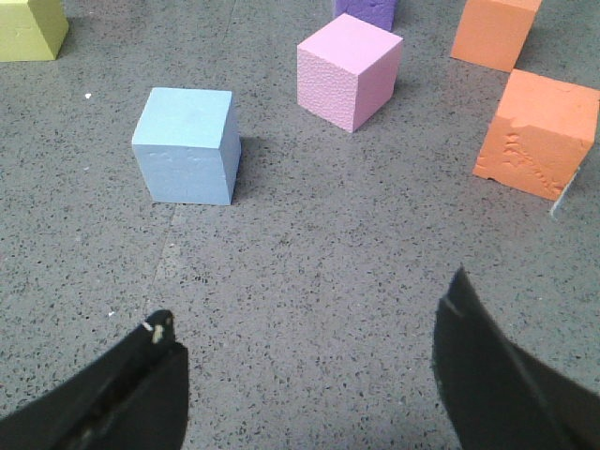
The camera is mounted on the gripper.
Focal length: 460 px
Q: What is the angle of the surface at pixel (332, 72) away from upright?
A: About 1 degree.
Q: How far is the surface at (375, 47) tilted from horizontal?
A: About 2 degrees.
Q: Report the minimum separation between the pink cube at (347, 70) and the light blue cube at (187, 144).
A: About 71 mm.
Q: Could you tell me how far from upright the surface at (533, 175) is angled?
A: About 1 degree.
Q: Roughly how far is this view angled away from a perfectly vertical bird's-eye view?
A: About 36 degrees.
